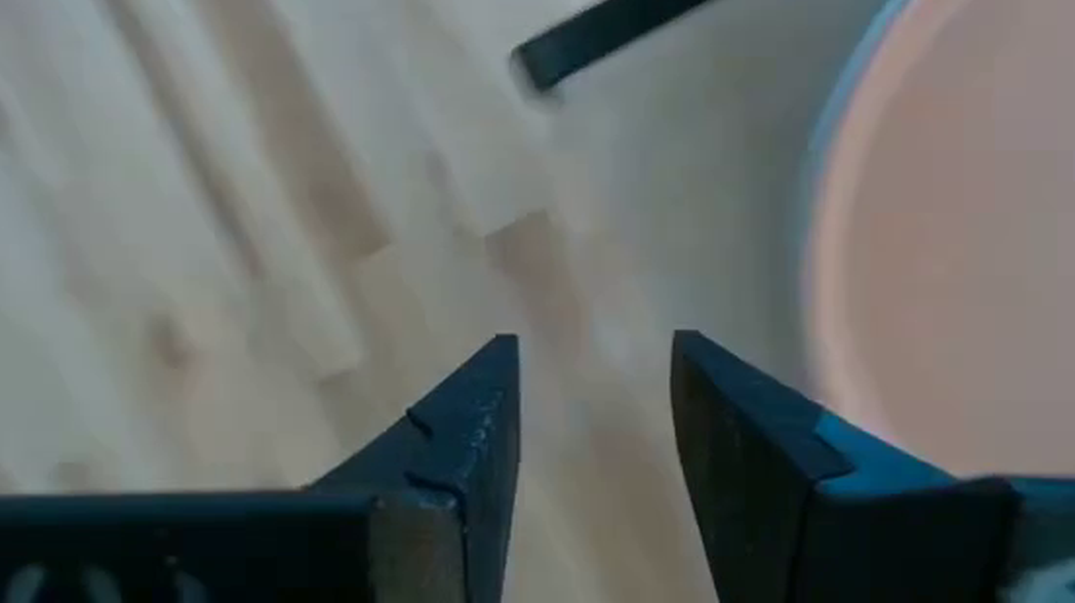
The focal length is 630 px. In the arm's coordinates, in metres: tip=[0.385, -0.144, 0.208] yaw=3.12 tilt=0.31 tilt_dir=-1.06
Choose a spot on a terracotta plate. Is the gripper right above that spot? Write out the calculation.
Terracotta plate: at (995, 252)
Where the gripper would land: (628, 253)
Gap right in the picture ≈ 0.095 m
Gap up in the picture ≈ 0.015 m
Picture right, in the arm's axes = (cos(yaw), sin(yaw)) = (cos(3.12), sin(3.12)) = (-1.000, 0.022)
Picture up, in the arm's axes = (-sin(yaw), cos(yaw)) = (-0.022, -1.000)
Move = gap right * picture right + gap up * picture up = 0.095 * (-1.000, 0.022) + 0.015 * (-0.022, -1.000) = (-0.095, -0.013) m
New position = tip + move = (0.385, -0.144) + (-0.095, -0.013) = (0.290, -0.157) m
Length of the move = sqrt((-0.095)^2 + (-0.013)^2) = 0.096 m
Lined up (within 0.02 m)? 0.096 >= 0.02, so no
